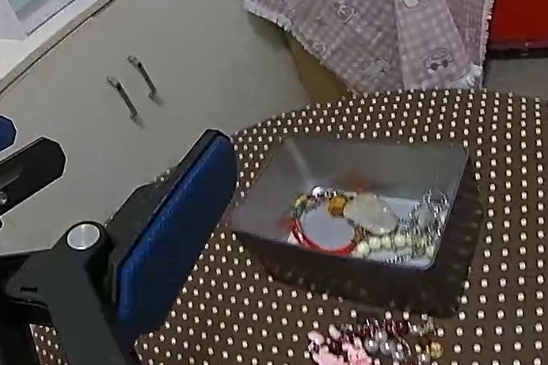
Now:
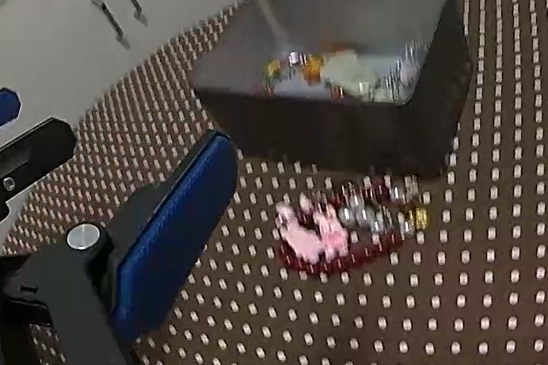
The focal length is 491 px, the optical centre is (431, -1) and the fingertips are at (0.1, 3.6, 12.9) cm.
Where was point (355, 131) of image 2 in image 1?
[378, 273]
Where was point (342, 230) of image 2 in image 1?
[367, 357]
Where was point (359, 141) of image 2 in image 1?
[380, 277]
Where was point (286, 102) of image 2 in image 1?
[319, 254]
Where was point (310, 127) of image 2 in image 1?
[338, 269]
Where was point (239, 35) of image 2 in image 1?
[271, 174]
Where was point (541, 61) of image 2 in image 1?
[545, 196]
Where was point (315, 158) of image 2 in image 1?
[341, 291]
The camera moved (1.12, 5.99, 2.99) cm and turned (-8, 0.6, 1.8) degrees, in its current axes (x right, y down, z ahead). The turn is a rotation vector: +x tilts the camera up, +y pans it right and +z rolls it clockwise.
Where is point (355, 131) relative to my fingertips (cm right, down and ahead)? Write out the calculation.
Match in image 1: (378, 273)
Lens distortion: too large to triangulate
Estimated depth ≈ 23.5 cm
Right of the camera ≈ -3.8 cm
Down from the camera ≈ 6.5 cm
From the fingertips = (right, down, depth) − fingertips = (-3.8, 6.5, 23.5) − (0.1, 3.6, 12.9) = (-3.9, 2.9, 10.6) cm
If I closed now, would that point be between the fingertips? no
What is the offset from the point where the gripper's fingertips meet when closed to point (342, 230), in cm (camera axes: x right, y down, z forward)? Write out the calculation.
Match in image 1: (367, 357)
Lens distortion: too large to triangulate
Estimated depth ≈ 22.8 cm
Right of the camera ≈ -4.5 cm
Down from the camera ≈ 11.8 cm
From the fingertips = (right, down, depth) − fingertips = (-4.5, 11.8, 22.8) − (0.1, 3.6, 12.9) = (-4.6, 8.2, 9.9) cm
If I closed now, would that point be between the fingertips? no
